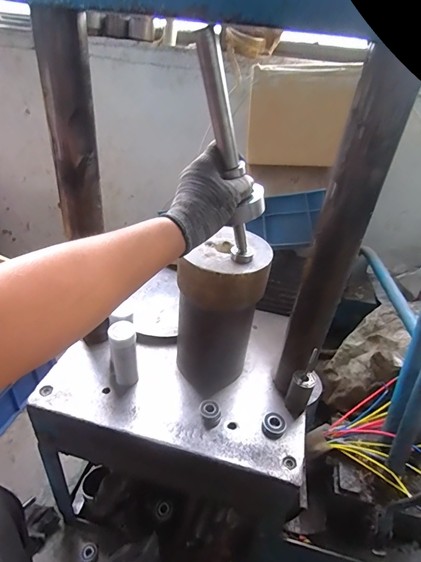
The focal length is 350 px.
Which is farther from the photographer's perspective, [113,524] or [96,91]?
[96,91]

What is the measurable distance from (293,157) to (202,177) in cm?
46.6

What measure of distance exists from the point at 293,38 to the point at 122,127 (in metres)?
0.53

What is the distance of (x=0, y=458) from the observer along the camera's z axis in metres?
0.92

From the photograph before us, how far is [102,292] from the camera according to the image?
343 mm

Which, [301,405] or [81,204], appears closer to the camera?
[81,204]

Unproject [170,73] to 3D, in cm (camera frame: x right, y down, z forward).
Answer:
(-10.8, -56.7, 96.9)

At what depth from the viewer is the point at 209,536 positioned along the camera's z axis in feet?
2.55

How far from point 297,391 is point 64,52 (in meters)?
0.60

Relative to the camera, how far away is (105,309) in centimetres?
36.5

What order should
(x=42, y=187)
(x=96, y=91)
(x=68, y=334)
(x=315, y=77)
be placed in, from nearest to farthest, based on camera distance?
(x=68, y=334), (x=315, y=77), (x=96, y=91), (x=42, y=187)

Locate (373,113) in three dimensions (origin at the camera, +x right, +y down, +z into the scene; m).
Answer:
(0.178, -0.182, 0.386)

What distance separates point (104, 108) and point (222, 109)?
791 mm

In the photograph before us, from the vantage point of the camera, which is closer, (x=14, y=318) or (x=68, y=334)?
(x=14, y=318)

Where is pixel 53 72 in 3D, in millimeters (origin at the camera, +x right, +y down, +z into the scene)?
(-205, -271, 461)

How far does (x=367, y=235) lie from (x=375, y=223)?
42mm

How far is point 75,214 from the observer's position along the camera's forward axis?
1.789 ft

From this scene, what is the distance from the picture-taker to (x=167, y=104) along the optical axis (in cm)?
99.6

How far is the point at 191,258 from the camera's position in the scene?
1.745 ft

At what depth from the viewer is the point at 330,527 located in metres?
0.64

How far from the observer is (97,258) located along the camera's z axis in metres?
0.34

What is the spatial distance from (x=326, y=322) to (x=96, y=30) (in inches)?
38.62

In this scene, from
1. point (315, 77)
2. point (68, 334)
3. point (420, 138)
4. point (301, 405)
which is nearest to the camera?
point (68, 334)
